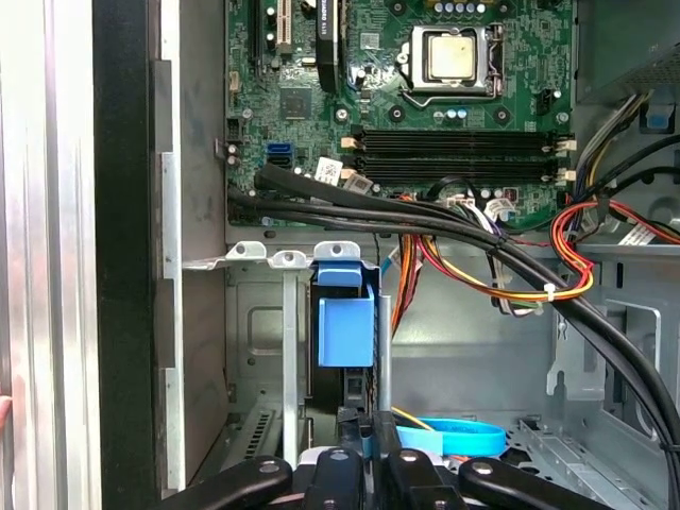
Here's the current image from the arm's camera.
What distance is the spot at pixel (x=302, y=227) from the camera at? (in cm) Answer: 30.7 centimeters
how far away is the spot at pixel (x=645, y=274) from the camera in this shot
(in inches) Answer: 9.0 inches
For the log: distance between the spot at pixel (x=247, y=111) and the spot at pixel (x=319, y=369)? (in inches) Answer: 8.0 inches
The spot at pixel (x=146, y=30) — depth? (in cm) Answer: 13.9 centimeters
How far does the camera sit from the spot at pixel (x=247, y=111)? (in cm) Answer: 29.3 centimeters
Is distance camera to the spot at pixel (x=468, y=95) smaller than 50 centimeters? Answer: yes
